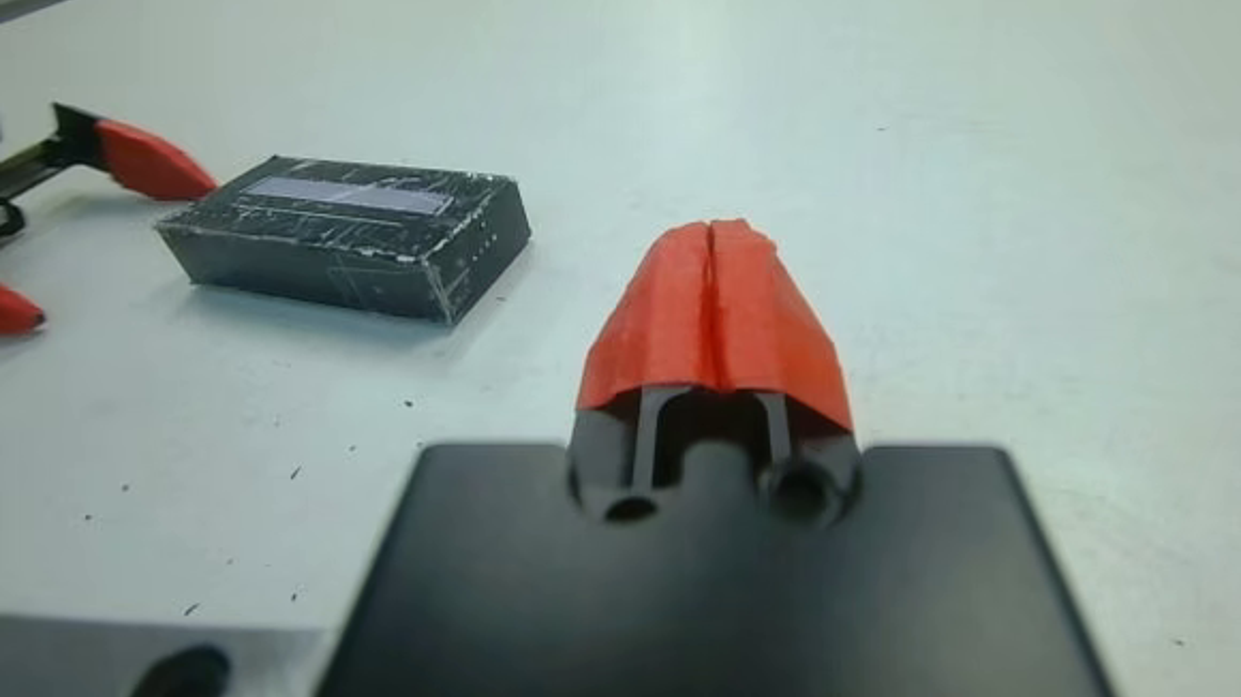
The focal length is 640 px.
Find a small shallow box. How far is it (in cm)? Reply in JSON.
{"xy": [369, 236], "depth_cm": 20.9}
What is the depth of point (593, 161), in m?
0.30
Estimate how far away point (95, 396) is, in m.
0.19
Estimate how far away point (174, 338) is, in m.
0.21
